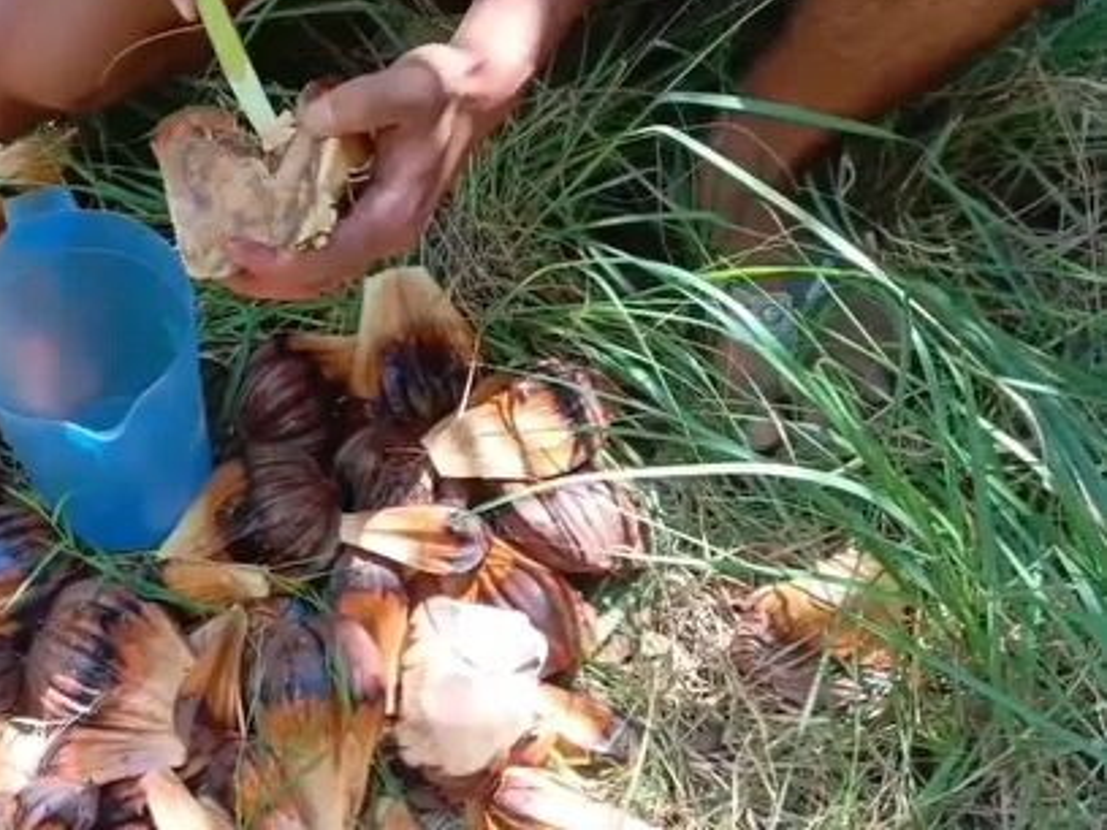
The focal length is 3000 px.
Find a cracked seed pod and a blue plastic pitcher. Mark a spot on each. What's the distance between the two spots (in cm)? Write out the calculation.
Cracked seed pod: at (248, 185), depth ≈ 141.7 cm
Blue plastic pitcher: at (88, 367), depth ≈ 163.4 cm
Gap in the image plane ≈ 12.3 cm
Depth gap = 163.4 - 141.7 = 21.7 cm
Distance = √(gap in the image plane² + depth gap²) = √(12.3² + 21.7²) = 24.9 cm
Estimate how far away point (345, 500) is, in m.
1.602
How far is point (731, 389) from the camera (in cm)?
159.0
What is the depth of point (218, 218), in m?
1.421
